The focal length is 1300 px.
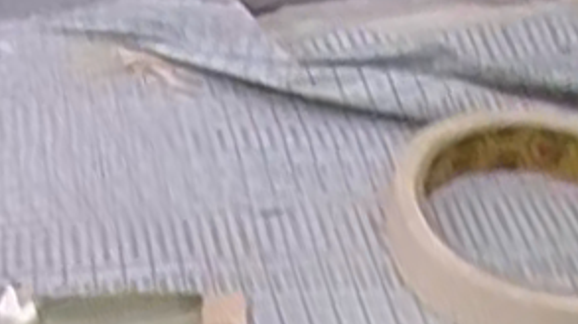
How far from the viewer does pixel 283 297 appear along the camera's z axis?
0.362m

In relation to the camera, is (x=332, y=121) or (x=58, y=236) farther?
(x=332, y=121)

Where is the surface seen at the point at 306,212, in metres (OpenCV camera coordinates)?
(0.005, 0.015, 0.395)

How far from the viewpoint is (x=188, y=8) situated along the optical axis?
445 mm

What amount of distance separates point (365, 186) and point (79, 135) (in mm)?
93

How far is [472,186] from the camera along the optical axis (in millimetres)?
413

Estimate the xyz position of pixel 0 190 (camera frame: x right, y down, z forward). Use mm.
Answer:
(-87, 9, 393)

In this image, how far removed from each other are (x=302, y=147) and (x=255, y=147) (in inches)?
0.60

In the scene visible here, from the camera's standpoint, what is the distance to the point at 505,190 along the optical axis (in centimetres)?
41.2

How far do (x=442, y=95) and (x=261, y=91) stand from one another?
0.060m

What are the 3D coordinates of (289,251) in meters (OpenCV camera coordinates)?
(0.000, 0.026, 0.381)

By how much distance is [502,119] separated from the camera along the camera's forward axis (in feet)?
1.340

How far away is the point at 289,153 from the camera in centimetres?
41.5

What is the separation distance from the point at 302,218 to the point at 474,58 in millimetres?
89

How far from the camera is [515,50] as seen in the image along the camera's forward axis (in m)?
0.444

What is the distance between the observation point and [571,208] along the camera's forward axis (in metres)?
0.405

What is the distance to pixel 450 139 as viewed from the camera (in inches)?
15.66

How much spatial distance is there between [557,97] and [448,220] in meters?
0.065

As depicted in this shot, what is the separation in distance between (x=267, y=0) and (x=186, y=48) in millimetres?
44
